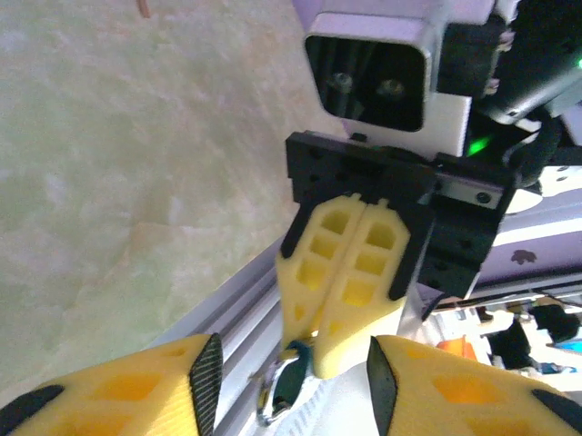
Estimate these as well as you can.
The padlock @ (x=289, y=386) is located 1.2 inches from the end effector's fingertips.
